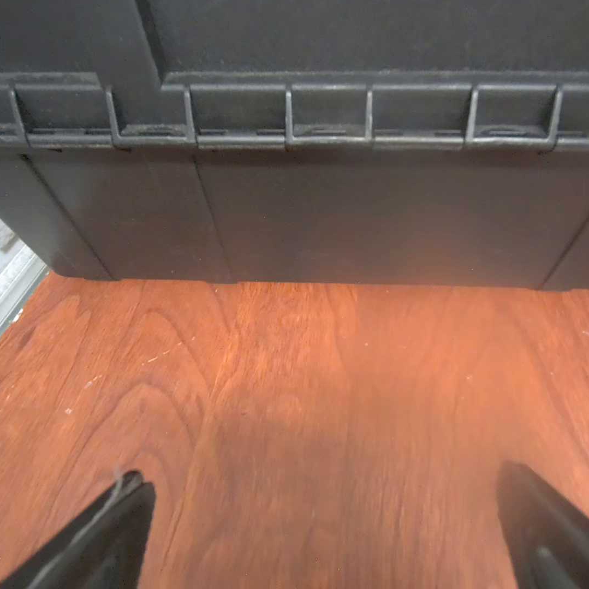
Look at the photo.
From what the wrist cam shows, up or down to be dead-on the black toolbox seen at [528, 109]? up
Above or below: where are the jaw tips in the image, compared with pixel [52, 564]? above
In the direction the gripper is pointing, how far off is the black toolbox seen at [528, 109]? 6.2 cm
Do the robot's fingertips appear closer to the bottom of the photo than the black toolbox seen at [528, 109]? yes
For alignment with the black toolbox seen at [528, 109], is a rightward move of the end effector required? yes
